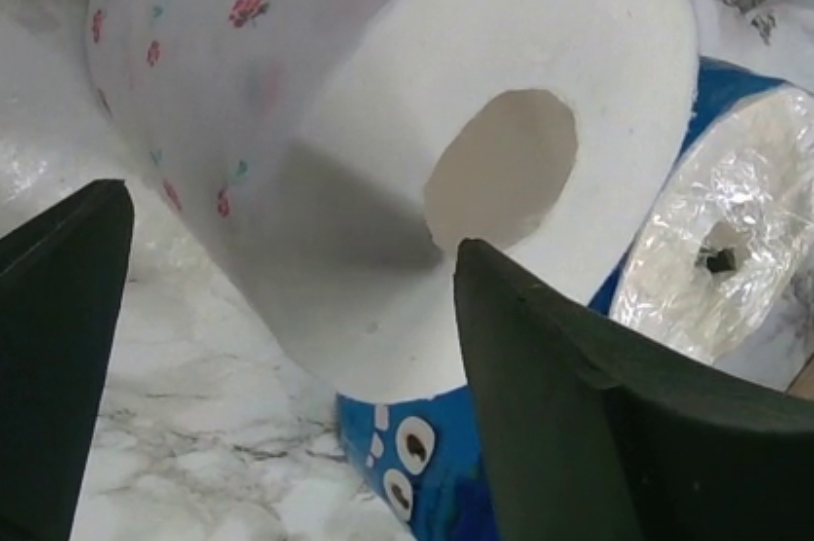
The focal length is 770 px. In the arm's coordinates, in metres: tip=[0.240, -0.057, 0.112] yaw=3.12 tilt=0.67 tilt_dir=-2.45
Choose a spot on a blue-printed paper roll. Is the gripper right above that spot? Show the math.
Blue-printed paper roll: at (729, 230)
Where the gripper would land: (280, 257)
Offset right in the picture: about 0.159 m
Offset up in the picture: about -0.044 m (measured parallel to the ground, though from here the point appears above the landing spot)
Picture right, in the arm's axes = (cos(yaw), sin(yaw)) = (cos(3.12), sin(3.12)) = (-1.000, 0.022)
Picture up, in the arm's axes = (-sin(yaw), cos(yaw)) = (-0.022, -1.000)
Move = offset right * picture right + offset up * picture up = 0.159 * (-1.000, 0.022) + (-0.044) * (-0.022, -1.000) = (-0.158, 0.047) m
Goal = tip + move = (0.240, -0.057) + (-0.158, 0.047) = (0.082, -0.010) m
Length of the move = sqrt((-0.158)^2 + 0.047^2) = 0.165 m
Lined up (within 0.02 m)? 0.165 >= 0.02, so no
